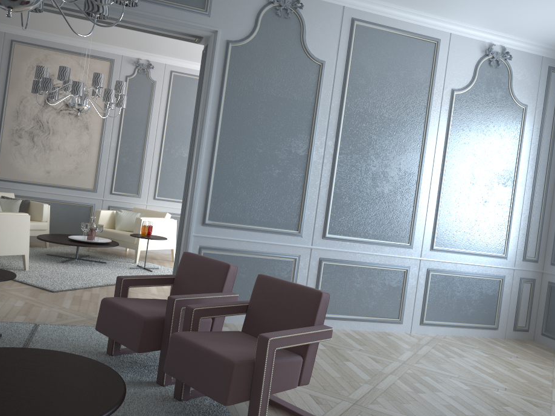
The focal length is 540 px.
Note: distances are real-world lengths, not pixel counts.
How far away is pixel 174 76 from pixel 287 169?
391cm

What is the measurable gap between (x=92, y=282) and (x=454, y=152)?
351 cm

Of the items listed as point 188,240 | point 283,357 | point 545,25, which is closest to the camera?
point 283,357

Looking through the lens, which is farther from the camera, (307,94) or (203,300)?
(307,94)

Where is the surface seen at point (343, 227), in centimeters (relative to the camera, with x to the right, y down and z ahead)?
(55, 16, 447)

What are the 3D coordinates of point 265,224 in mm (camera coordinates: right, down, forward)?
(-96, 129, 4278)

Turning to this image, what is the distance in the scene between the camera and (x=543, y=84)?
4.96 m

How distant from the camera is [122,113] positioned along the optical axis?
7367 mm

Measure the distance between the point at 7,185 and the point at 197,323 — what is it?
5.49 meters

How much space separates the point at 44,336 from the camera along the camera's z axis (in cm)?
329

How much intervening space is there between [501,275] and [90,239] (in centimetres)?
434

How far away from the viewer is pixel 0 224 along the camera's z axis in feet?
16.0

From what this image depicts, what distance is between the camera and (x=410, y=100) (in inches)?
180

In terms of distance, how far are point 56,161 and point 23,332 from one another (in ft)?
14.3

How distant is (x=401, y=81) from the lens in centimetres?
454

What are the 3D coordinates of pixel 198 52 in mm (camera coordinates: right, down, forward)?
(-1034, -2029, 6953)

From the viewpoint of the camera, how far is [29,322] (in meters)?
3.58

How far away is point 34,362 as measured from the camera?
2235 mm

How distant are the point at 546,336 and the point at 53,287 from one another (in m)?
4.44

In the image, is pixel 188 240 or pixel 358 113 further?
pixel 358 113

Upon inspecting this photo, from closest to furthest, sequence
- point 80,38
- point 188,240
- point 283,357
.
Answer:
point 283,357, point 188,240, point 80,38

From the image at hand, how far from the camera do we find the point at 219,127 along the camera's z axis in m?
4.12

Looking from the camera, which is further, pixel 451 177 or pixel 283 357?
pixel 451 177
